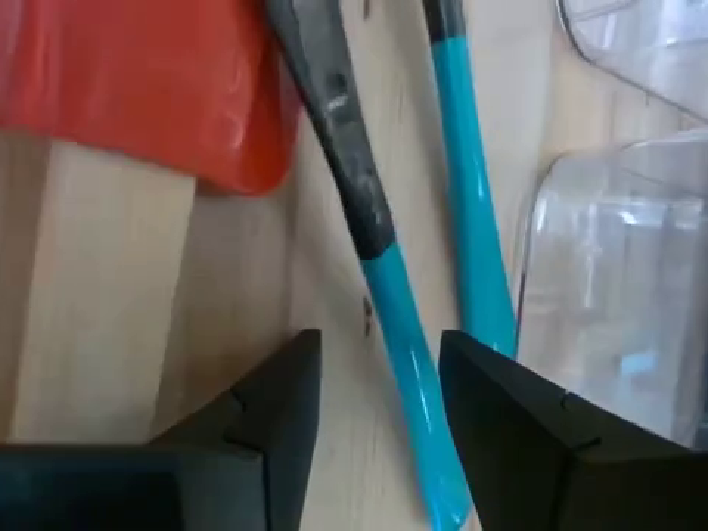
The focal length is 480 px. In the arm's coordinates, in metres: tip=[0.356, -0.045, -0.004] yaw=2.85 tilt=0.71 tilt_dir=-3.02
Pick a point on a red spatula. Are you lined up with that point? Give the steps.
Red spatula: at (106, 74)
Where the gripper would land if it went straight down: (383, 348)
Error right in the picture ~ -0.058 m
Error up in the picture ~ 0.048 m
Picture right, in the arm's axes = (cos(yaw), sin(yaw)) = (cos(2.85), sin(2.85)) = (-0.958, 0.287)
Picture up, in the arm's axes = (-sin(yaw), cos(yaw)) = (-0.287, -0.958)
Move = error right * picture right + error up * picture up = -0.058 * (-0.958, 0.287) + 0.048 * (-0.287, -0.958) = (0.042, -0.063) m
Goal = tip + move = (0.356, -0.045) + (0.042, -0.063) = (0.398, -0.108) m
Distance to move = sqrt(0.042**2 + (-0.063)**2) = 0.076 m
Lined up (within 0.02 m)? 0.076 >= 0.02, so no
